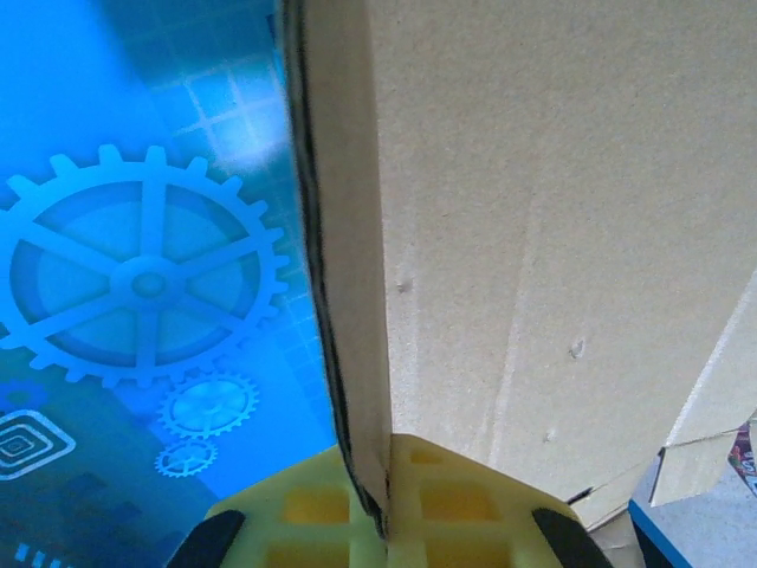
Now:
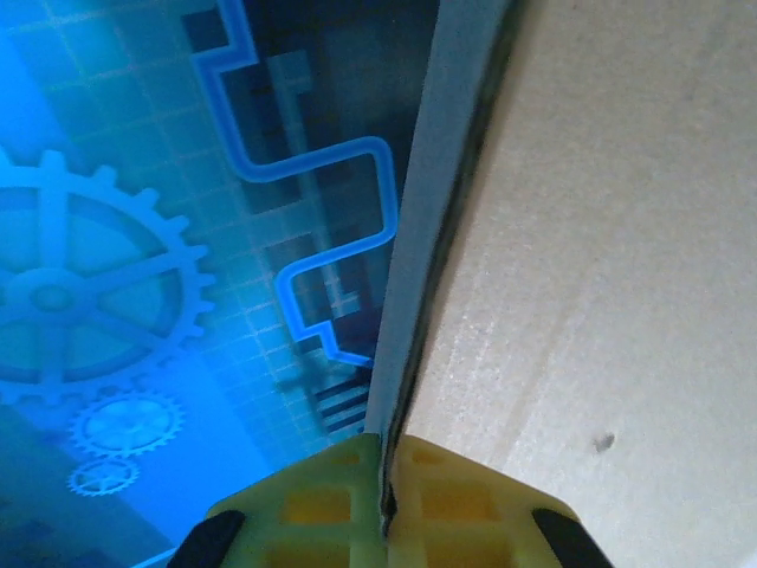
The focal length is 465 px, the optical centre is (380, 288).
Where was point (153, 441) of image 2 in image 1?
[230, 422]
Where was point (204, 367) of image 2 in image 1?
[276, 346]
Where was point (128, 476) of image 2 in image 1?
[207, 457]
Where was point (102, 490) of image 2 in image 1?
[185, 471]
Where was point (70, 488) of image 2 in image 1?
[157, 469]
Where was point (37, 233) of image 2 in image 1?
[139, 224]
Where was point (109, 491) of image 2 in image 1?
[191, 472]
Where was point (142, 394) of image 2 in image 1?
[222, 375]
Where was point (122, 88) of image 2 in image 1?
[215, 85]
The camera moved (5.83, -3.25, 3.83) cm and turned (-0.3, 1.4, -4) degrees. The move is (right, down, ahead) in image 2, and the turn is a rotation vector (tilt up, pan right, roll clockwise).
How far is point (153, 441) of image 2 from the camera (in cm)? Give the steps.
Match in image 1: (230, 422)
Lens distortion: small
Without the rotation = (230, 422) rotated by (0.3, -1.4, 4) degrees = (209, 409)
Shift in x = 209 − 153 = 56 px
Pixels from centre = 209 − 380 = -171 px
Depth = (focal length × move right − pixels from centre × move ahead) / shift = (465 × 5.83 − (-171) × 3.83) / 56 = (2710.95 − (-654.93)) / 56 = 3365.88 / 56 = 60.1 cm
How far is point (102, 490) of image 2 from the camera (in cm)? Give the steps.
Match in image 1: (185, 471)
Lens distortion: small
Without the rotation = (185, 471) rotated by (0.3, -1.4, 4) degrees = (160, 456)
Shift in x = 160 − 102 = 58 px
Pixels from centre = 160 − 380 = -220 px
Depth = (focal length × move right − pixels from centre × move ahead) / shift = (465 × 5.83 − (-220) × 3.83) / 58 = (2710.95 − (-842.6)) / 58 = 3553.55 / 58 = 61.3 cm
